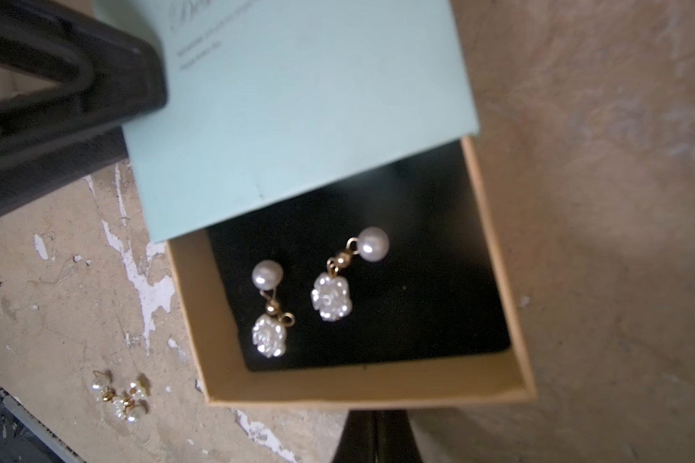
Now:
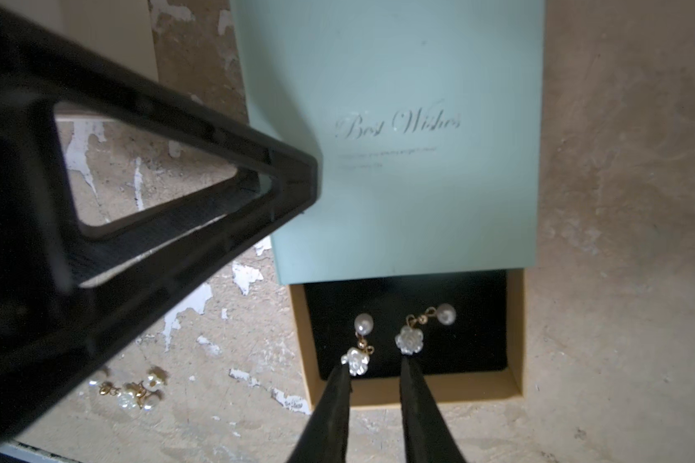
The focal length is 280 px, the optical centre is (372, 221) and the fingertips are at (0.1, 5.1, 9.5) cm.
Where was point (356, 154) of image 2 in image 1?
[194, 40]
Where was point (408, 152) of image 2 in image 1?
[244, 9]
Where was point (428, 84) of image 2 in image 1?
out of view
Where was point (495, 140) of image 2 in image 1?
out of view
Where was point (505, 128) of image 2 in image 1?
out of view
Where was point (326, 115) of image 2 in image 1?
[162, 6]
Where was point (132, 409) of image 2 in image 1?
[129, 421]
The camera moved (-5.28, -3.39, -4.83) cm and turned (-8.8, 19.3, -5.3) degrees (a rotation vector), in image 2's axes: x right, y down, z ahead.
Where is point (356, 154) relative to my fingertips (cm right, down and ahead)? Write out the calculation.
Same point in image 1: (194, 40)
Lens distortion: small
Corrected for the turn = (194, 40) rotated by (8.8, -19.3, 5.3) degrees = (-2, -152)
Shift in x = -2 - 356 = -358 px
Pixels from centre = -2 - 372 = -374 px
Depth = (focal length × move right - pixels from centre × move ahead) / shift = (280 × (-5.28) - (-374) × (-4.83)) / (-358) = (-1478.4 - 1806.42) / (-358) = -3284.82 / (-358) = 9.2 cm
Right of the camera = (x - centre x) × depth / focal length = (356 - 372) × 9.2 / 280 = -0.5 cm
Down from the camera = (y - centre y) × depth / focal length = (154 - 221) × 9.2 / 280 = -2.2 cm
From the fingertips = (right, down, depth) - fingertips = (-0.5, -2.2, 9.2) - (0.1, 5.1, 9.5) = (-0.6, -7.3, -0.3) cm
If I closed now, would that point be between the fingertips? no
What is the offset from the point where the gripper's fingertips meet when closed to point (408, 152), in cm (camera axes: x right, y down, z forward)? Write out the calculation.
Same point in image 1: (244, 9)
Lens distortion: small
Corrected for the turn = (244, 9) rotated by (8.8, -19.3, 5.3) degrees = (98, -168)
Shift in y = -168 - 152 = -320 px
Pixels from centre = -168 - 221 = -389 px
Depth = (focal length × move down - pixels from centre × move ahead) / shift = (280 × (-3.39) - (-389) × (-4.83)) / (-320) = (-949.2 - 1878.87) / (-320) = -2828.07 / (-320) = 8.8 cm
Right of the camera ≈ 1.1 cm
Down from the camera ≈ -2.0 cm
From the fingertips = (right, down, depth) - fingertips = (1.1, -2.0, 8.8) - (0.1, 5.1, 9.5) = (1.0, -7.1, -0.7) cm
If I closed now, would that point be between the fingertips? no
